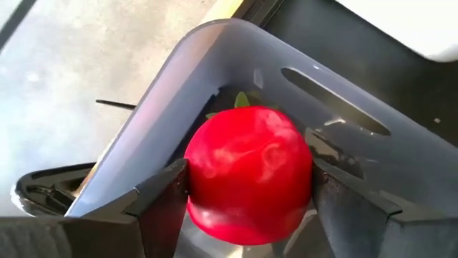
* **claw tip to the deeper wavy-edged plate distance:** Not in the image
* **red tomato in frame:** True
